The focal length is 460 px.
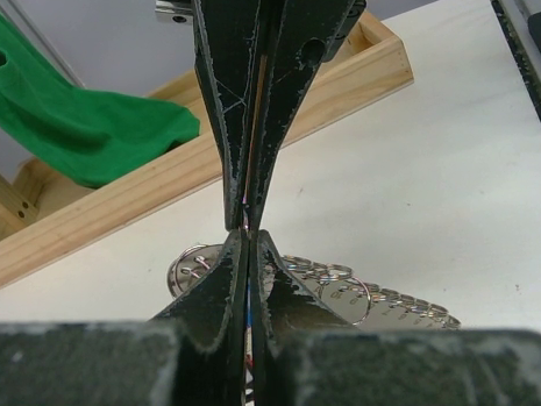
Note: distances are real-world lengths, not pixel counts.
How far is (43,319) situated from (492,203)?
0.440 m

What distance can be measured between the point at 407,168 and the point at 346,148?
0.076m

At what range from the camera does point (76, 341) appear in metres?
0.033

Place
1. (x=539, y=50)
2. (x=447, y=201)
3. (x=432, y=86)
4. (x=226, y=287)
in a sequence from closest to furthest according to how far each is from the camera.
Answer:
(x=226, y=287) < (x=447, y=201) < (x=539, y=50) < (x=432, y=86)

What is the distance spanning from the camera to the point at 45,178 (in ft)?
2.336

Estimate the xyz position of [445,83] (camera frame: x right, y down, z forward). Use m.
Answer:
(0.175, -0.120, 0.453)

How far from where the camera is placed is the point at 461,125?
0.399 m

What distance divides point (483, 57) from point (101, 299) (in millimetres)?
454

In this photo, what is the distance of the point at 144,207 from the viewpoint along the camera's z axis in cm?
51.9

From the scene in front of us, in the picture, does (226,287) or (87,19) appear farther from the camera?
(87,19)

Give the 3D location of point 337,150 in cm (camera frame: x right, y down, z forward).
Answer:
(6.7, -5.2, 45.3)

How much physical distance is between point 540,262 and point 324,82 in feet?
0.864

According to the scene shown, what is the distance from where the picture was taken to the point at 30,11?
2.479ft

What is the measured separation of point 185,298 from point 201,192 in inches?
16.73

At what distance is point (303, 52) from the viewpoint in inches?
5.28

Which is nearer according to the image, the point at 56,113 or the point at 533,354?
the point at 533,354

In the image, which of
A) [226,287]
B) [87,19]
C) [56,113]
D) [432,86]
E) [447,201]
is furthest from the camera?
[87,19]

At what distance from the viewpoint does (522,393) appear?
0.032m

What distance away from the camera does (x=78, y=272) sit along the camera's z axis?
50.6cm

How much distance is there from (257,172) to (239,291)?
2.88 inches

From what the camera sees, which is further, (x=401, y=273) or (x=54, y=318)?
(x=54, y=318)

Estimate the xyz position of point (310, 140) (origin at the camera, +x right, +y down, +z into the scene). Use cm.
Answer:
(4.2, -6.8, 48.6)

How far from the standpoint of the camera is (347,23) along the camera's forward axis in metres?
0.146
